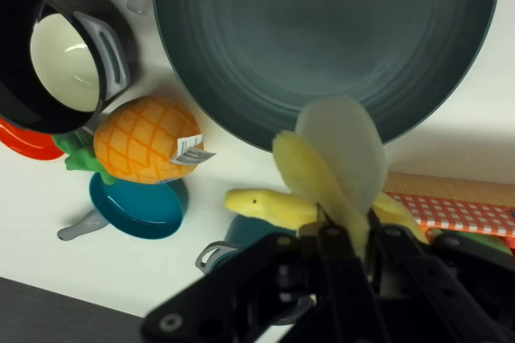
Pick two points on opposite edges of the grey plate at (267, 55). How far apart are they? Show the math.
Physical size ≈ 24.0 cm
Opposite edges: (178, 75), (463, 75)
Size in the image = 463 - 178 = 285 px
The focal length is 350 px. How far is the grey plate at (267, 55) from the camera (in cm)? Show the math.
Distance = focal length × physical size / size in the image = 350 × 24.0 / 285 = 29.5 cm
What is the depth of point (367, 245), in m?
0.14
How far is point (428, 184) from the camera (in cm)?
34.5
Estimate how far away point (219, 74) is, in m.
0.33
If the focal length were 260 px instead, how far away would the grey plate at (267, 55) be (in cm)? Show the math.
Distance = focal length × physical size / size in the image = 260 × 24.0 / 285 = 21.9 cm
